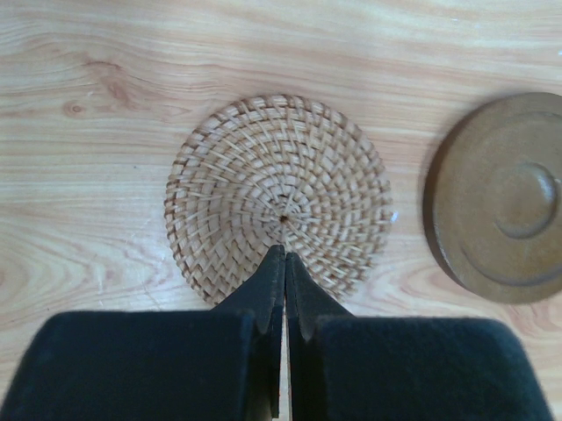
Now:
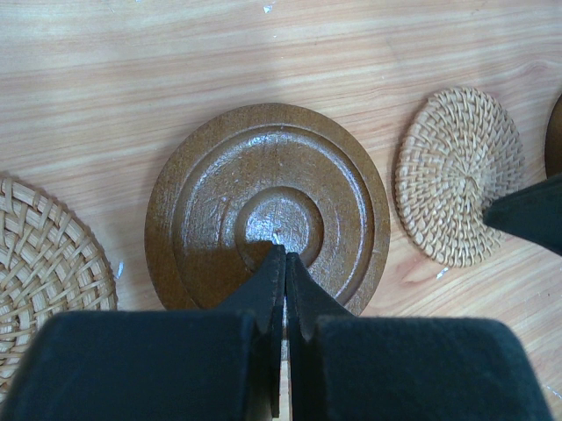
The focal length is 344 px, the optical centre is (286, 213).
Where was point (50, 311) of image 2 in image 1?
[349, 229]
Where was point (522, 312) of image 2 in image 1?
out of view
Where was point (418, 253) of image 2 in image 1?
out of view
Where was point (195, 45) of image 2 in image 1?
[501, 68]
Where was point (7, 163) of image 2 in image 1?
[359, 119]
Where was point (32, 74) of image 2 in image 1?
[394, 63]
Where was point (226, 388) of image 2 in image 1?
on the gripper
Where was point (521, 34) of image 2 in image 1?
out of view
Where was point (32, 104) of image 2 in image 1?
[387, 83]
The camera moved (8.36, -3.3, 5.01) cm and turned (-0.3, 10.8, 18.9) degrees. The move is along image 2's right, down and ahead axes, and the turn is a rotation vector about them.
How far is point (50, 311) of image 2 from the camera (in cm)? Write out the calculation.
Same point in image 1: (349, 229)
Lens distortion: small
Without the rotation = (349, 229) rotated by (0.3, -10.8, -18.9) degrees = (286, 217)
Parallax in x = 286 − 50 = 236 px
Pixels from centre = 286 − 286 = 0 px
Depth = (focal length × move right − pixels from centre × move ahead) ÷ parallax = (344 × 8.36 − 0 × 5.01) ÷ 236 = (2875.84 − 0) ÷ 236 = 2875.84 ÷ 236 = 12.2 cm
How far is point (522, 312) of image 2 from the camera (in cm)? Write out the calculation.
Same point in image 1: out of view, so can't triangulate
Estimated depth ≈ 22.1 cm
